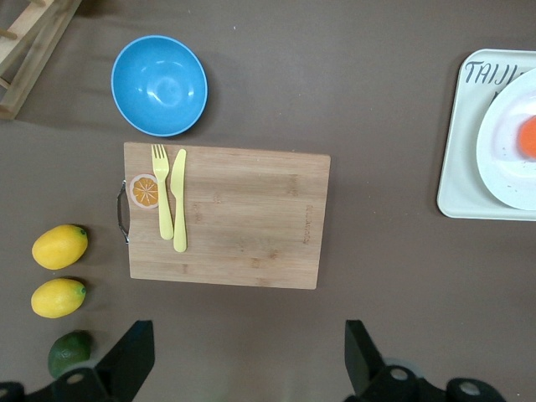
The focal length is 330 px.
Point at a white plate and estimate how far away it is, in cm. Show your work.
Pixel: (507, 171)
Opposite edges: (506, 86), (506, 203)
Span in pixels = 203 - 86 = 117 px
Physical span ~ 19.0 cm
Distance from the camera = focal length * physical span / span in pixels = 330 * 19.0 / 117 = 53.6 cm
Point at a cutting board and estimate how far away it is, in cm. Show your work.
Pixel: (255, 203)
Opposite edges: (129, 209), (322, 223)
Span in pixels = sqrt((322 - 129)**2 + (223 - 209)**2) = 194 px
Physical span ~ 32.2 cm
Distance from the camera = focal length * physical span / span in pixels = 330 * 32.2 / 194 = 54.8 cm
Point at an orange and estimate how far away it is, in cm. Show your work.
Pixel: (144, 188)
Opposite edges: (144, 173), (144, 208)
Span in pixels = 208 - 173 = 35 px
Physical span ~ 5.7 cm
Distance from the camera = focal length * physical span / span in pixels = 330 * 5.7 / 35 = 53.7 cm
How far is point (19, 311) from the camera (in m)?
0.59
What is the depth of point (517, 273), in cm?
58.0
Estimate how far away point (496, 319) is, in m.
0.60
